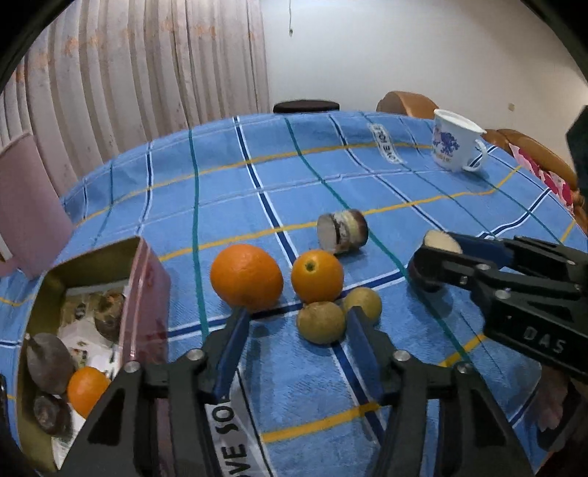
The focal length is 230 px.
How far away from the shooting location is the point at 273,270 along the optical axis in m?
0.13

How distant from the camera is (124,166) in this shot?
0.903 ft

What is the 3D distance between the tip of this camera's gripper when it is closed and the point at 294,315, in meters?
0.02

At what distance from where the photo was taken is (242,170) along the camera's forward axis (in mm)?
295

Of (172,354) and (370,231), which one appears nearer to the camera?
(172,354)

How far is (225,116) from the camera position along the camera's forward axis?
1538 millimetres

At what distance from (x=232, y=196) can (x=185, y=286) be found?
130 millimetres

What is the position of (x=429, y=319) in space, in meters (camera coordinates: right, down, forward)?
(0.095, 0.048, 0.135)

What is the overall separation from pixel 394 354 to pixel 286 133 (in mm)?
334

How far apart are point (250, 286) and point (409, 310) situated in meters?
0.11

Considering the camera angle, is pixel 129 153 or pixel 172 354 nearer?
pixel 172 354

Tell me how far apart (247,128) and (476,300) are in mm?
355

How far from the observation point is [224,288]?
125 millimetres

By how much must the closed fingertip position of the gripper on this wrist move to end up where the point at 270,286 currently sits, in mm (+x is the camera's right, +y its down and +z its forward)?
(-15, -15, 1)

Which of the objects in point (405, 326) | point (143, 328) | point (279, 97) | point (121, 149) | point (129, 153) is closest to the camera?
point (143, 328)

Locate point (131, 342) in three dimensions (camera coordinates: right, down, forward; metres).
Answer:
(-0.087, 0.048, 0.089)

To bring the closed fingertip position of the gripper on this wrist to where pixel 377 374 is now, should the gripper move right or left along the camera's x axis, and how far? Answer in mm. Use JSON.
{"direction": "right", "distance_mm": 28}

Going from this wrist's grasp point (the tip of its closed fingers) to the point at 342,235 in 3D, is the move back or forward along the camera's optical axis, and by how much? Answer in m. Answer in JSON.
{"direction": "forward", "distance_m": 0.034}

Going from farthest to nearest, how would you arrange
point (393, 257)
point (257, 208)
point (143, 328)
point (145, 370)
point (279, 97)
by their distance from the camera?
point (279, 97) > point (257, 208) > point (393, 257) > point (143, 328) > point (145, 370)

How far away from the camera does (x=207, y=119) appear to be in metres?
1.33

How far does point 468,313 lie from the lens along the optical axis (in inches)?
5.19

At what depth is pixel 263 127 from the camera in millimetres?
311

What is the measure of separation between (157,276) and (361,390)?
6.21 inches

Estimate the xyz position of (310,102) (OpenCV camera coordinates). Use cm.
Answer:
(14.1, -146.3, 183.9)

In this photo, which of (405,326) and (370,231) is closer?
(405,326)

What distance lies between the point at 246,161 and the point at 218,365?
29.5cm

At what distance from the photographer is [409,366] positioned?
6.3 centimetres
